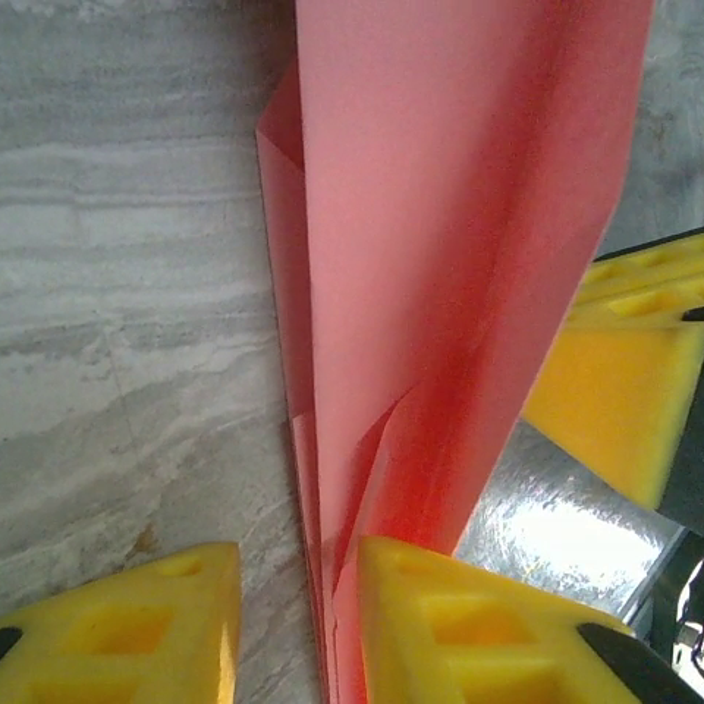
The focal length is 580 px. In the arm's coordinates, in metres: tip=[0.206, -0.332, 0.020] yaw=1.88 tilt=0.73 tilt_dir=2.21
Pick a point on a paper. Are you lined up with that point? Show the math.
Paper: at (445, 175)
Where the gripper would land if lowered vertically: (268, 550)
Error right in the image ≈ 0.033 m
Error up in the image ≈ 0.063 m
Image right, in the arm's axes = (cos(yaw), sin(yaw)) = (cos(1.88), sin(1.88)) = (-0.304, 0.953)
Image up, in the arm's axes = (-sin(yaw), cos(yaw)) = (-0.953, -0.304)
Move = error right × image right + error up × image up = 0.033 × (-0.304, 0.953) + 0.063 × (-0.953, -0.304) = (-0.070, 0.012) m
Goal = tip + move = (0.206, -0.332) + (-0.070, 0.012) = (0.136, -0.320) m
Distance to move = √((-0.070)² + 0.012²) = 0.071 m
Lined up (within 0.02 m)? 0.071 ≥ 0.02, so no
